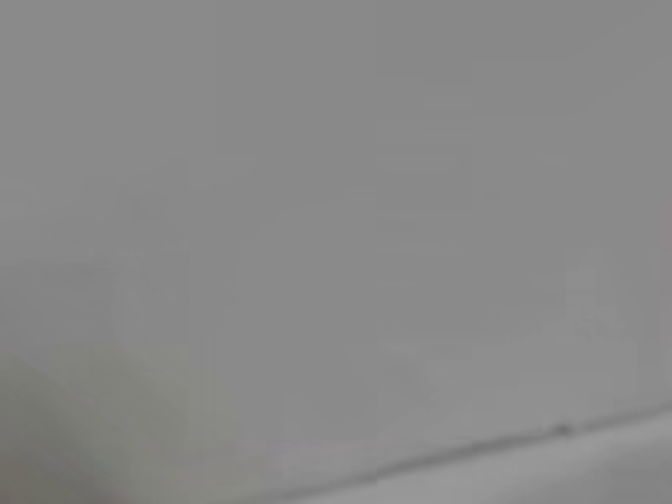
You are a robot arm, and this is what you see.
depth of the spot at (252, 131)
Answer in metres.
0.665 metres.

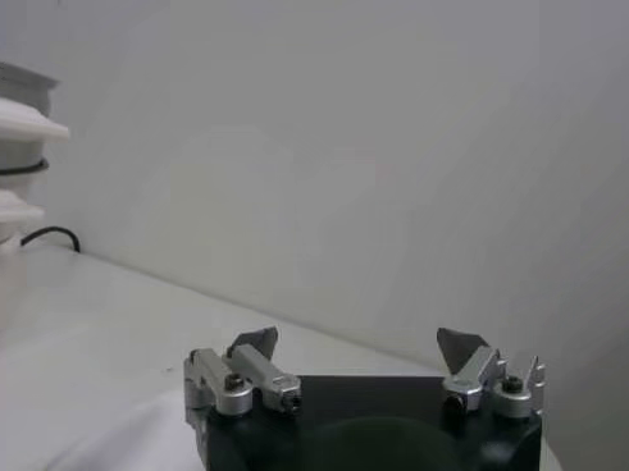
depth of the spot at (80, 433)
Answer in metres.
0.290 metres.

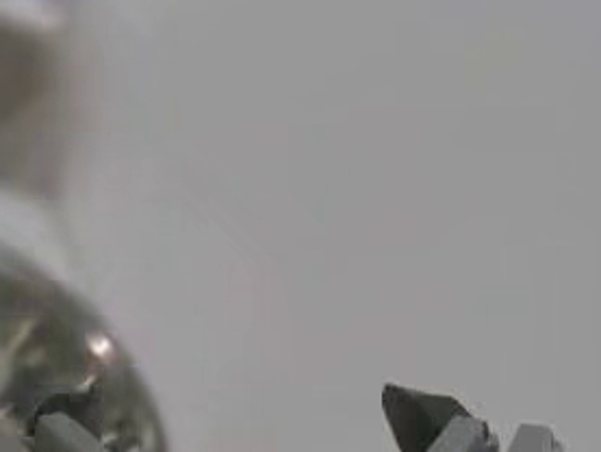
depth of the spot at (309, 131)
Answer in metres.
0.562 metres.

